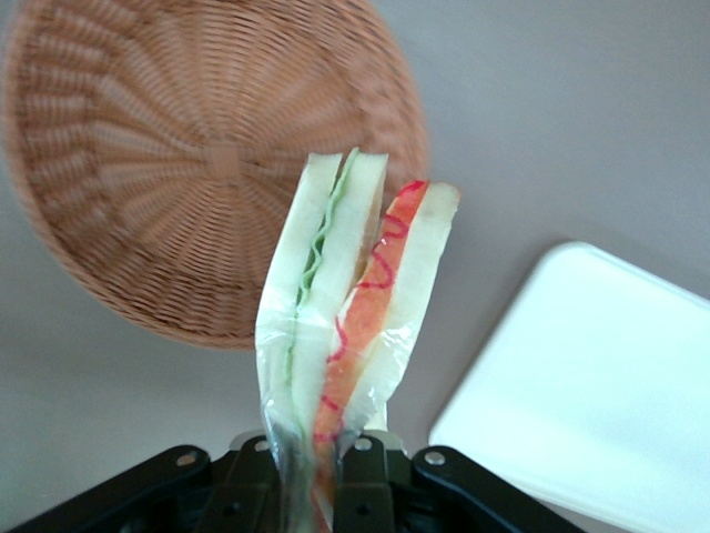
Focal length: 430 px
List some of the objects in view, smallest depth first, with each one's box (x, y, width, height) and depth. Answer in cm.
- brown wicker basket: [4, 0, 423, 350], 33.5 cm
- white rectangular tray: [430, 243, 280, 290], 43.3 cm

